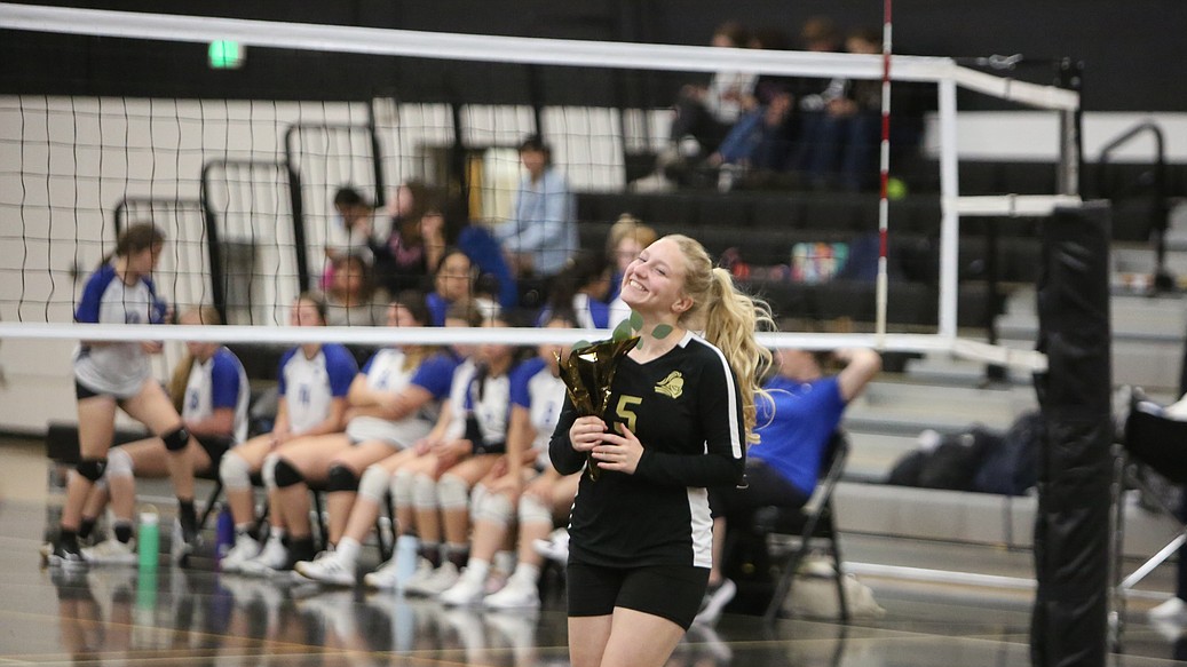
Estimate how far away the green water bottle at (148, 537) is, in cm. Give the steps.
Opposite edges: (149, 511), (148, 570)
Physical size ≈ 31.1 cm
Size in the image = √((149 − 148)² + (570 − 511)²) = 59 px
Focal length ≈ 3760 px
Distance = focal length × physical size ÷ size in the image = 3760 × 31.1 ÷ 59 = 1982.0 cm
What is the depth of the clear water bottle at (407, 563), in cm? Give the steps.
Opposite edges: (405, 534), (405, 590)
Physical size ≈ 28.4 cm
Size in the image = 590 − 534 = 56 px
Distance = focal length × physical size ÷ size in the image = 3760 × 28.4 ÷ 56 = 1906.9 cm
